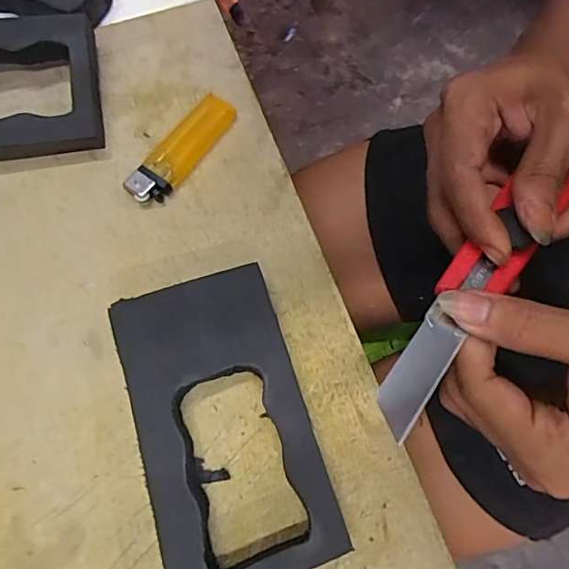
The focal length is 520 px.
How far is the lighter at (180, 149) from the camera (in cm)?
31.3
